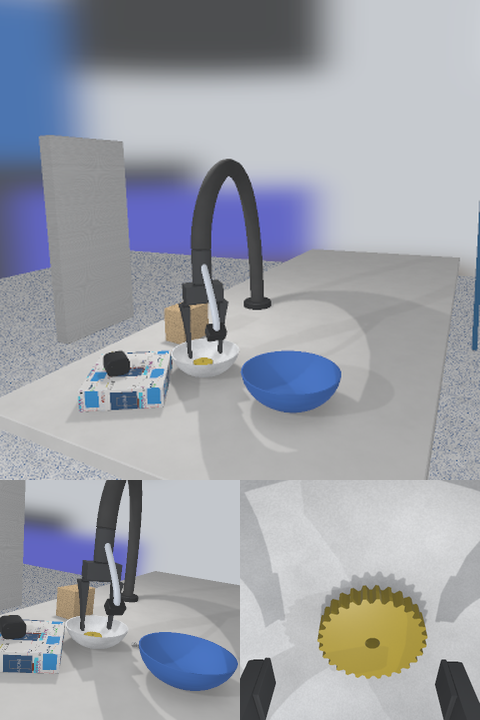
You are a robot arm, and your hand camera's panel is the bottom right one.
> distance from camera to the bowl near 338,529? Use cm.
10.6 centimetres
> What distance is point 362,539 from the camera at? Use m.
0.108 metres
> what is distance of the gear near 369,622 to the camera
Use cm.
11.7 centimetres
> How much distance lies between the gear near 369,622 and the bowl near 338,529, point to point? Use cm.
3.7 centimetres
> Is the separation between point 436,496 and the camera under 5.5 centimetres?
no
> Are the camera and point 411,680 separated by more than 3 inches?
yes
